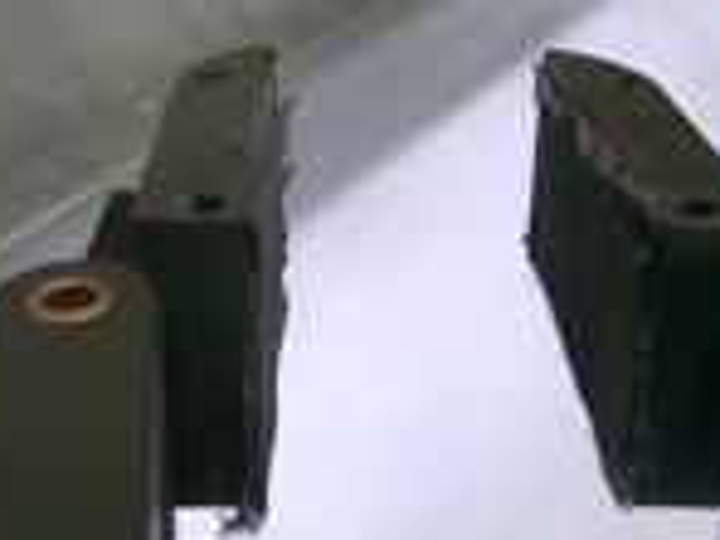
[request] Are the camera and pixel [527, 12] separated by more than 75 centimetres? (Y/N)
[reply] N
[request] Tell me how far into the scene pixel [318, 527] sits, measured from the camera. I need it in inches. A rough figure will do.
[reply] 12 inches
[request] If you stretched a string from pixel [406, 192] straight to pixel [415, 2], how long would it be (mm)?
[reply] 89 millimetres
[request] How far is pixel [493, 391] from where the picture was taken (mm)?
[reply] 354 millimetres
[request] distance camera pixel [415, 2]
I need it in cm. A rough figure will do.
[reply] 41 centimetres
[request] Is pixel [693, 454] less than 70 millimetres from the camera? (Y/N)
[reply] N
